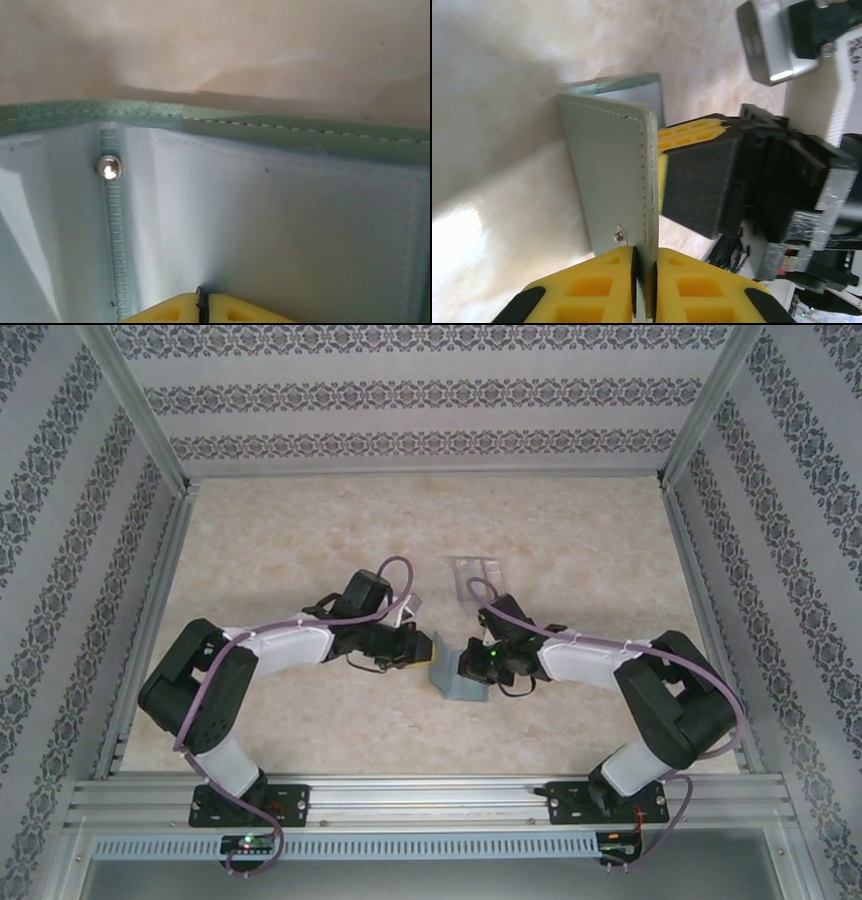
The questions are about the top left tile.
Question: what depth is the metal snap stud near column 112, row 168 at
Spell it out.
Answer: four inches

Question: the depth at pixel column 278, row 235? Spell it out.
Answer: three inches

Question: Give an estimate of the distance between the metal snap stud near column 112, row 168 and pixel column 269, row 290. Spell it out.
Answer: two inches

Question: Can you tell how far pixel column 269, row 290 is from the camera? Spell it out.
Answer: three inches

